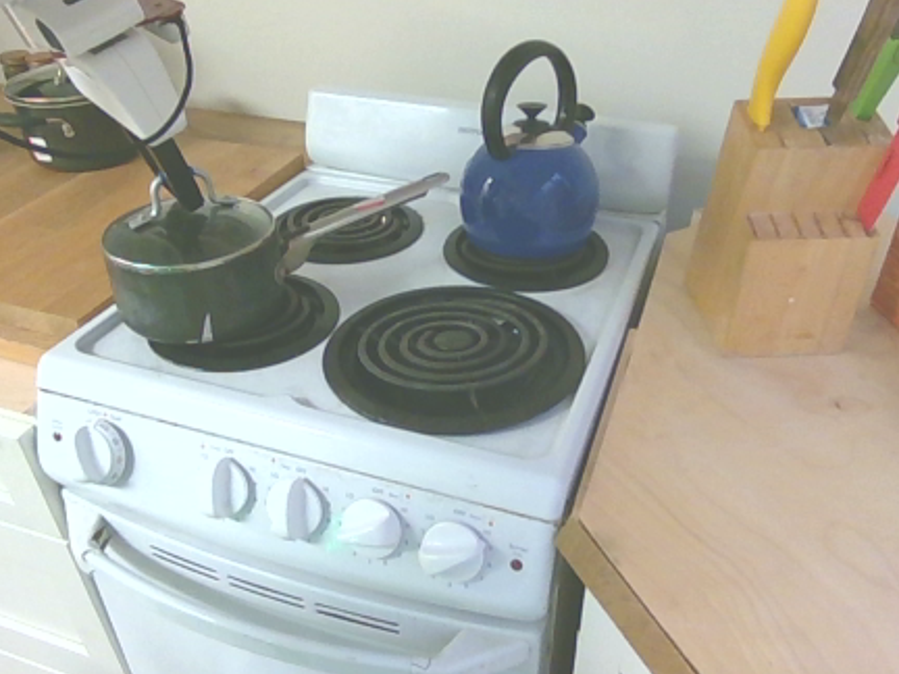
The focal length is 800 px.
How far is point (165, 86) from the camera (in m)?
0.602
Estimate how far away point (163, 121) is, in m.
0.611
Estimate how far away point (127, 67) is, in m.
0.585
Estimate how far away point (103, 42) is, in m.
0.583
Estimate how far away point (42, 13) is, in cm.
57.4
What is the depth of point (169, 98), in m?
0.607
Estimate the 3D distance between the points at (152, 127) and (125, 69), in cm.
4.5
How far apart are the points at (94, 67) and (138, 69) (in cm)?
2.9
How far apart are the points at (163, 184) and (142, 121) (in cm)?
15.2
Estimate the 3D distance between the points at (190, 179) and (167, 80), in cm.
13.2
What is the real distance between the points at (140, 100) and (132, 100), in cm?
0.6
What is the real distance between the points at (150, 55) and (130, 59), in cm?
1.5
